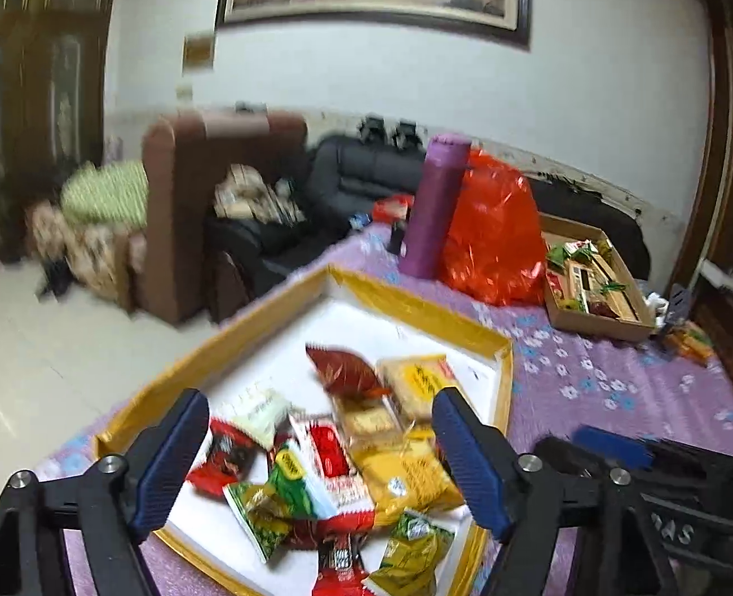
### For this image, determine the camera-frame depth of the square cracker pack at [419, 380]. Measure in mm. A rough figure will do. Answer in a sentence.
The camera is separated from the square cracker pack at [419, 380] by 292 mm.

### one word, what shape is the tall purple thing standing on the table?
cylindrical

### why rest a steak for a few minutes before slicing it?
Resting helps the meat hold on to its juices when it's cut.

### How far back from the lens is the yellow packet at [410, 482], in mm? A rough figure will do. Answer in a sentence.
The yellow packet at [410, 482] lies at roughly 195 mm from the camera.

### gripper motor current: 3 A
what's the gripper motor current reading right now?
The gripper motor current is 3 A.

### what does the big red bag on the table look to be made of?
thin plastic

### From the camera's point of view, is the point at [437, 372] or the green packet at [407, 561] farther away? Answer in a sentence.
From the camera's viewpoint, the farther of the green packet at [407, 561] and the point at [437, 372] is the point at [437, 372].

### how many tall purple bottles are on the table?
just one

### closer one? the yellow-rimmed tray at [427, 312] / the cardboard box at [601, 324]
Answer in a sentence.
Looking at the yellow-rimmed tray at [427, 312] and the cardboard box at [601, 324], what sits nearer the lens is the yellow-rimmed tray.

